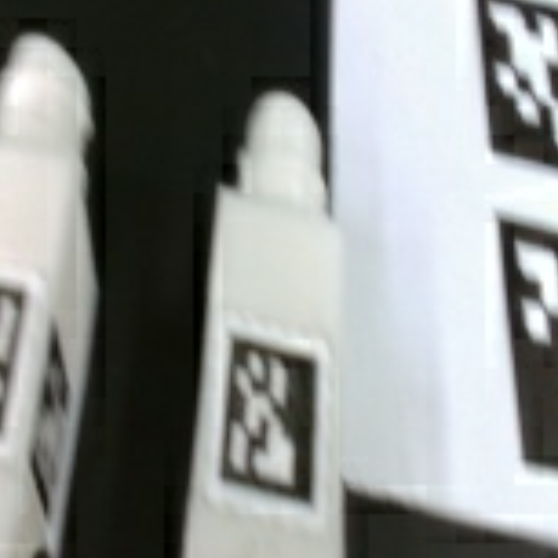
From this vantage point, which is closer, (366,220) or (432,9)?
(366,220)

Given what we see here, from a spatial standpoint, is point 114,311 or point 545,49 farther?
point 545,49

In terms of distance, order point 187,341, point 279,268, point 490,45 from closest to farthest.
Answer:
1. point 279,268
2. point 187,341
3. point 490,45

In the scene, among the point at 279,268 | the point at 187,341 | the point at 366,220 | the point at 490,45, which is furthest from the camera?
the point at 490,45

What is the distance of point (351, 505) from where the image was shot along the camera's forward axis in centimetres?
14.8

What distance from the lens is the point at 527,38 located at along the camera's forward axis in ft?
0.711

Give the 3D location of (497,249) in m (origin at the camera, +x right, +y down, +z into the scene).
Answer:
(0.068, -0.005, 0.182)

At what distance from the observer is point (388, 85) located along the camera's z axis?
20.0 centimetres

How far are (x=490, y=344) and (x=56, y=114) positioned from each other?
0.414ft

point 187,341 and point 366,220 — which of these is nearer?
point 187,341

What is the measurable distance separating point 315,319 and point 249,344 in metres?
0.016

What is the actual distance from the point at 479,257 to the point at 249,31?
0.087 meters

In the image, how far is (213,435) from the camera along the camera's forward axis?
118mm

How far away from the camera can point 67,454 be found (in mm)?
141

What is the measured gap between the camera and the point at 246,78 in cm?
19.4

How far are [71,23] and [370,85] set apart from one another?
10.2cm

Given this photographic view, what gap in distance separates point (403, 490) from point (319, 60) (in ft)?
0.297

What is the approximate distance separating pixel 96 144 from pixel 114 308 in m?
0.035

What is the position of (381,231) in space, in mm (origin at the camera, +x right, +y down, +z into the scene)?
(31, -8, 179)

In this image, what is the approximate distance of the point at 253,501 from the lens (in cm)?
11.4

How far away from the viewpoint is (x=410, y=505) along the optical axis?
0.151 meters

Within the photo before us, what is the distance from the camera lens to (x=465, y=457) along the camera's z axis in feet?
0.515

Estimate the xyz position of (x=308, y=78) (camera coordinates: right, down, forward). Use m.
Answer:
(0.010, -0.038, 0.197)
